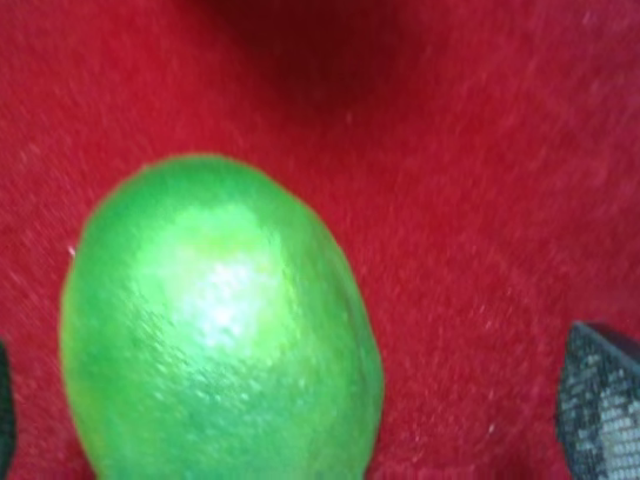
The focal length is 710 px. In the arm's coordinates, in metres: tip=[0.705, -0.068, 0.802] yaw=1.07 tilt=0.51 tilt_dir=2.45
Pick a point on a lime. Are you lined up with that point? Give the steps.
Lime: pixel (222, 327)
Spot straight below the gripper: (276, 374)
Gap right in the picture ≈ -0.009 m
Gap up in the picture ≈ 0.008 m
Picture right, in the arm's axes = (cos(yaw), sin(yaw)) = (cos(1.07), sin(1.07)) = (0.480, 0.877)
Picture up, in the arm's axes = (-sin(yaw), cos(yaw)) = (-0.877, 0.480)
Move = gap right × picture right + gap up × picture up = -0.009 × (0.480, 0.877) + 0.008 × (-0.877, 0.480) = (-0.011, -0.004) m
Goal = tip + move = (0.705, -0.068) + (-0.011, -0.004) = (0.694, -0.072) m
Length of the move = √((-0.011)² + (-0.004)²) = 0.012 m
Lined up (within 0.02 m)? 0.012 < 0.02, so yes
